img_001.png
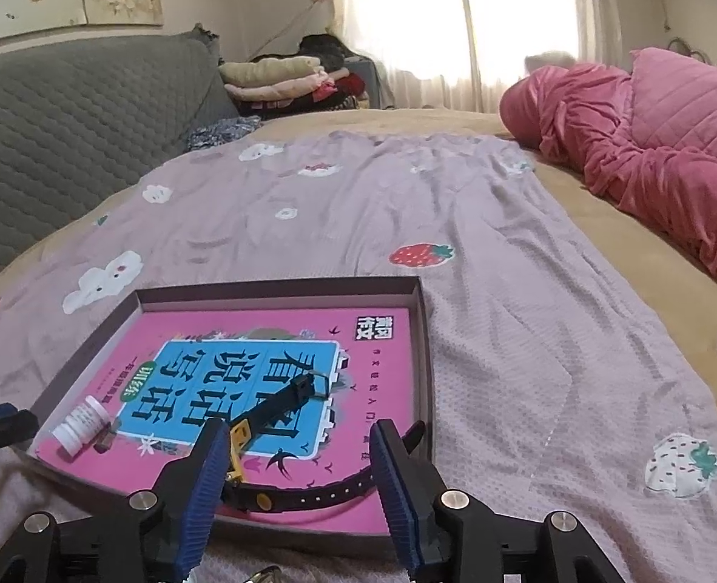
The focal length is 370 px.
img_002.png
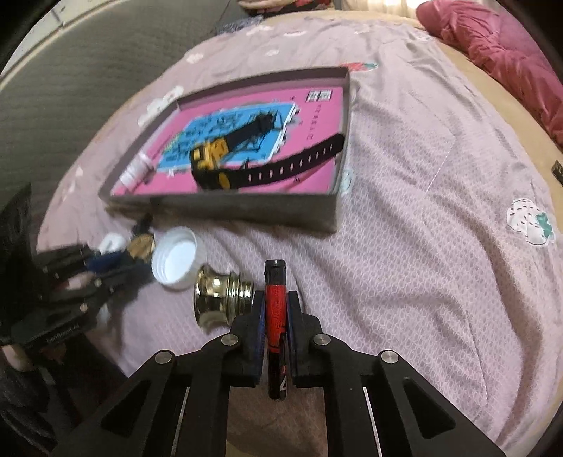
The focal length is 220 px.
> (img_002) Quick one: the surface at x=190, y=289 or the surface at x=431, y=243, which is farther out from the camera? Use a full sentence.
Of the surface at x=431, y=243 and the surface at x=190, y=289, the one sitting further away is the surface at x=190, y=289.
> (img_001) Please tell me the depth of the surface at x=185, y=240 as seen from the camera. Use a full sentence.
From where the picture was taken, the surface at x=185, y=240 is about 20.7 inches away.
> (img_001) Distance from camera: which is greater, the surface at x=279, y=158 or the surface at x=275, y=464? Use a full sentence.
Ranking the surface at x=279, y=158 and the surface at x=275, y=464 by depth, the farther comes out as the surface at x=279, y=158.
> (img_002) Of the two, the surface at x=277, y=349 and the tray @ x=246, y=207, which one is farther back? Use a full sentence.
Comparing how far the surface at x=277, y=349 and the tray @ x=246, y=207 are from the camera, the farther is the tray @ x=246, y=207.
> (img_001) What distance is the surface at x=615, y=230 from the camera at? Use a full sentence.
Along the camera's viewing axis, the surface at x=615, y=230 is 19.6 inches out.
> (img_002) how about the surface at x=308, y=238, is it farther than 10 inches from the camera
no
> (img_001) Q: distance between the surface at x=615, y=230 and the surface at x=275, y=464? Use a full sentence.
The distance separating the surface at x=615, y=230 and the surface at x=275, y=464 is roughly 23.3 inches.
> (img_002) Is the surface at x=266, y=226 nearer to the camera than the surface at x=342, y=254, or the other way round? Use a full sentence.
In the comparison between the surface at x=342, y=254 and the surface at x=266, y=226, the closer to the camera is the surface at x=342, y=254.
